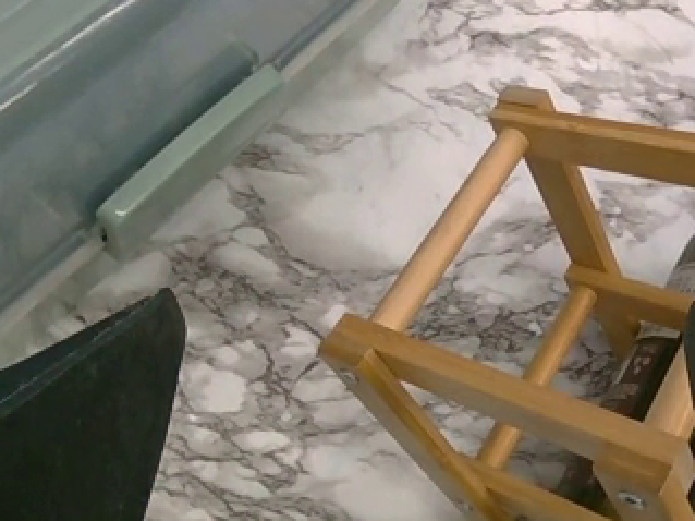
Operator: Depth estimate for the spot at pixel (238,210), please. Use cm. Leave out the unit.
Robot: 46.4
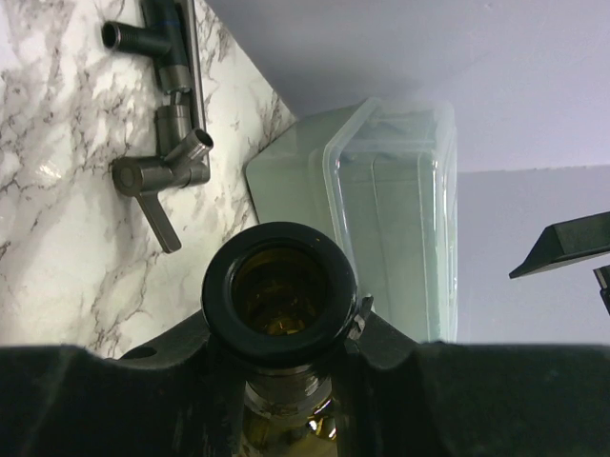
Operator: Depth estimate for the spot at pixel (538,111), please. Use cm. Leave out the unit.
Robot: 53.2
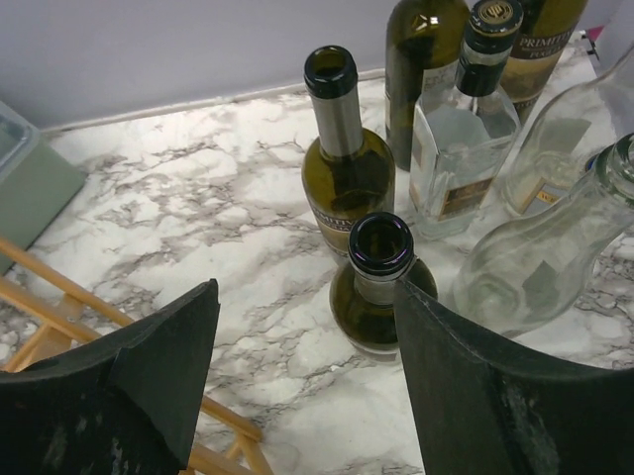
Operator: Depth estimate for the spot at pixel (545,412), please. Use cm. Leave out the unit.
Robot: 5.0
